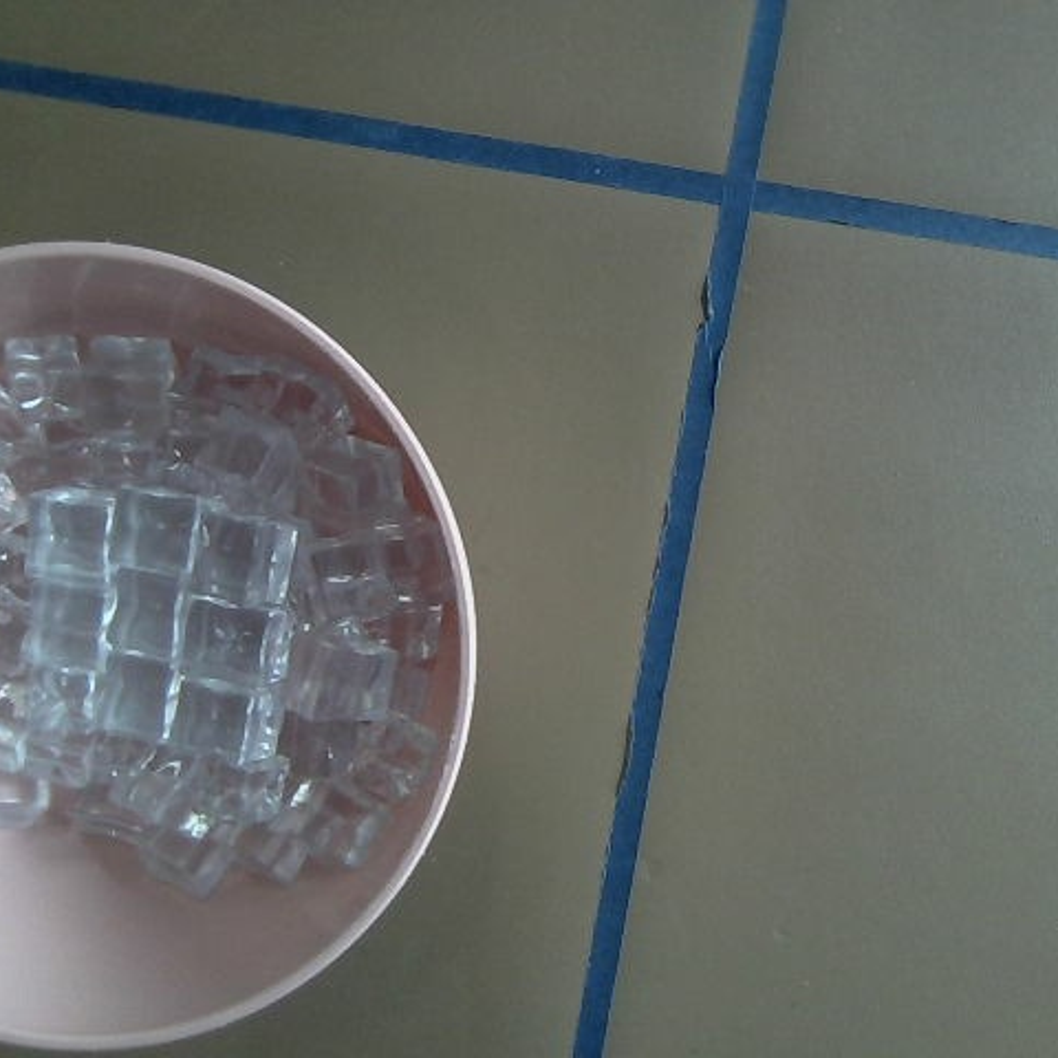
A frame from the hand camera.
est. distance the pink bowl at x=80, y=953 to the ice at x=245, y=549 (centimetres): 12.5
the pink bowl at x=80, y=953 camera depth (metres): 0.291
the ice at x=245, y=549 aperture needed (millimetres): 27
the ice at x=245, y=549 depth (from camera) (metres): 0.294
